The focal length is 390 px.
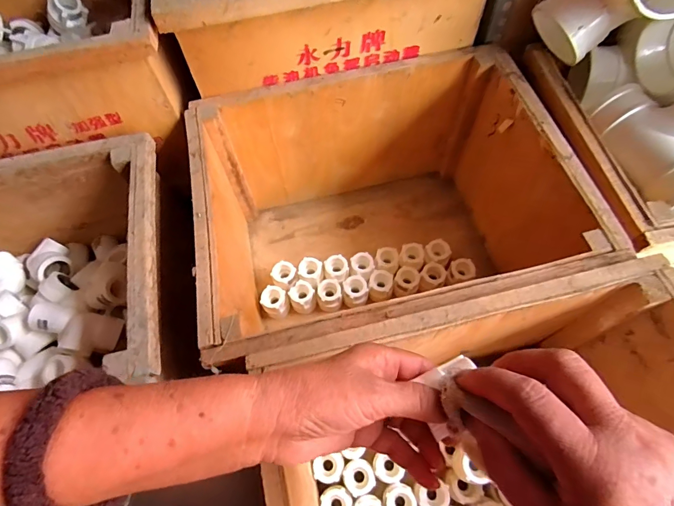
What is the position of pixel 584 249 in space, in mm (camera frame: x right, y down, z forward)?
(253, -3, 397)

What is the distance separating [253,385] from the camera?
21.6 centimetres

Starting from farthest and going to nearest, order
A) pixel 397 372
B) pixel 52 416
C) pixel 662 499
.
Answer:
pixel 397 372 → pixel 52 416 → pixel 662 499

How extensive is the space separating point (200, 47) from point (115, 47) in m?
0.09

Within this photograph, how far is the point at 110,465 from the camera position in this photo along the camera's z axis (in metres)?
0.19

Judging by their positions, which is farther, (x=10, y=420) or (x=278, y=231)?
(x=278, y=231)

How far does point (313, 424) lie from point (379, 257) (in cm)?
43.1

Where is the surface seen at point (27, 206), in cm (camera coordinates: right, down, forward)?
(-42.2, -6.4, 52.4)

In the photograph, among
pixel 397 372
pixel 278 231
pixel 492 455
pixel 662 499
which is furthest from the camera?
pixel 278 231

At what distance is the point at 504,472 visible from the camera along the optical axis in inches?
8.00

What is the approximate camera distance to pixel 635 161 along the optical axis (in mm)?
433

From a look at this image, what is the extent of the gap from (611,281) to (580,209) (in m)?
0.09

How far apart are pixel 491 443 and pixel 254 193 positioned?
21.97 inches

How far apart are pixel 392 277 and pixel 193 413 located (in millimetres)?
441

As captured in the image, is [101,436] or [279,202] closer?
[101,436]

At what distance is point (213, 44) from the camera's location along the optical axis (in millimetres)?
453

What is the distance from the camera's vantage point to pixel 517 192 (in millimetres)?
545

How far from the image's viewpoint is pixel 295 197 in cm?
72.0

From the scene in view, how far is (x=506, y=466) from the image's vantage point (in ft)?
0.66

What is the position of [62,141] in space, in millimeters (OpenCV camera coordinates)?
(-353, -143, 494)

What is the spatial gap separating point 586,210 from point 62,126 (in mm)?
622

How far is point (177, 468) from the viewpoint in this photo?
0.672ft
